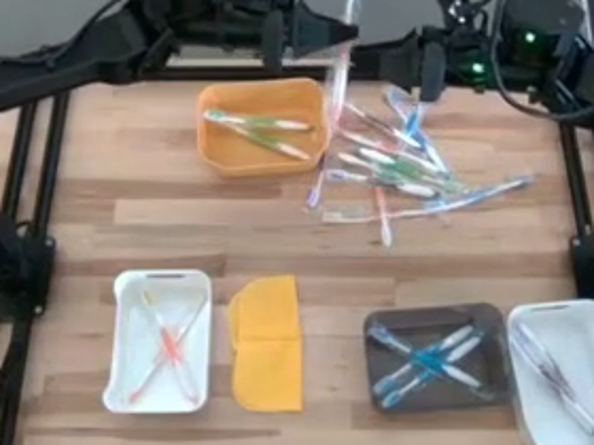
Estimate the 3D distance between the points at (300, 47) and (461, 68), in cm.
17.5
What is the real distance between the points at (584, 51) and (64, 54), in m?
0.545
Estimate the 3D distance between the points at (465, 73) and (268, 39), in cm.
21.6
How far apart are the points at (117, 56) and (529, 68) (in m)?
0.432
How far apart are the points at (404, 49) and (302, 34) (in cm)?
11.4
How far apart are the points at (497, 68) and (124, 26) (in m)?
0.400
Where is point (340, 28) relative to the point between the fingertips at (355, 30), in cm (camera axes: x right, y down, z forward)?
-1.7, 0.0, -1.1
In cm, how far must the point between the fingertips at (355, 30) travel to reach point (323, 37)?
3.8
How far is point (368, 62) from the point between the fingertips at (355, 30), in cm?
4.5
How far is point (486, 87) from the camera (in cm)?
73.3
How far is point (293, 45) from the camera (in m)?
0.727
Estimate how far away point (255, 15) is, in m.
0.731
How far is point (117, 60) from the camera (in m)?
0.707
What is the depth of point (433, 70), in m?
0.662
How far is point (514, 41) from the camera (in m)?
0.671
